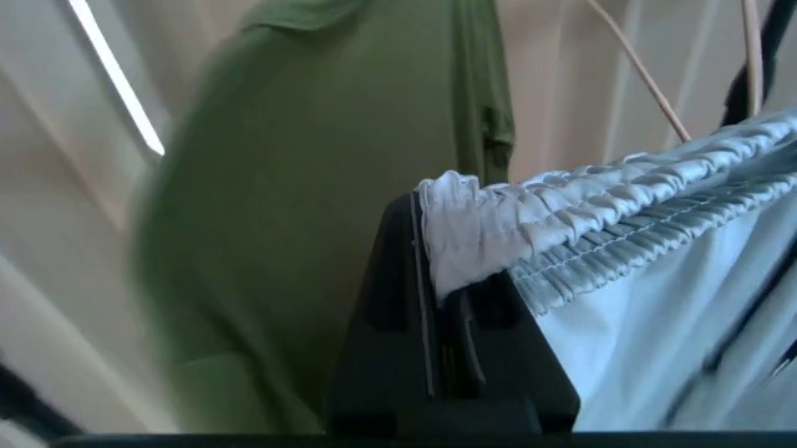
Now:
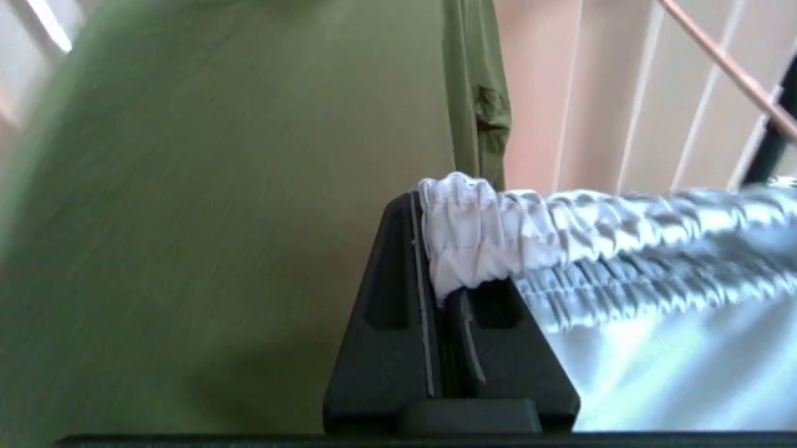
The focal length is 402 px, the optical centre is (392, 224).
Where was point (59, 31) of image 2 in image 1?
[104, 55]
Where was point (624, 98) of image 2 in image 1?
[603, 119]
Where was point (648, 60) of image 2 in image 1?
[623, 85]
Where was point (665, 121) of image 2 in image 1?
[641, 139]
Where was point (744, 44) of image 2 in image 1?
[707, 72]
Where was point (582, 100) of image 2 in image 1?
[565, 119]
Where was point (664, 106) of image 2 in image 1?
[639, 126]
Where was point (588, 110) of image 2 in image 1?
[571, 128]
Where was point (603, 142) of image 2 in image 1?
[585, 158]
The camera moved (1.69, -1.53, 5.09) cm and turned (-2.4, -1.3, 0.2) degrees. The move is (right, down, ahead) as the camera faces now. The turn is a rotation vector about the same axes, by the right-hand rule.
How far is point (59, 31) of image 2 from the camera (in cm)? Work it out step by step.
Match in image 1: (104, 55)
Lens distortion: small
With the camera's turn undone = (104, 55) rotated by (2.4, 1.3, -0.2) degrees = (112, 39)
Parallax in x = 112 - 59 = 53 px
Pixels from centre = 112 - 392 = -280 px
Depth = (focal length × move right - pixels from centre × move ahead) / parallax = (402 × 1.69 - (-280) × 5.09) / 53 = (679.38 - (-1425.2)) / 53 = 2104.58 / 53 = 39.7 cm
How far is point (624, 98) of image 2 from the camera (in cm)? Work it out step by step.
Match in image 1: (603, 119)
Lens distortion: small
With the camera's turn undone = (603, 119) rotated by (2.4, 1.3, -0.2) degrees = (617, 99)
Parallax in x = 617 - 624 = -7 px, too small to triangulate
Estimated depth ≈ 61.1 cm
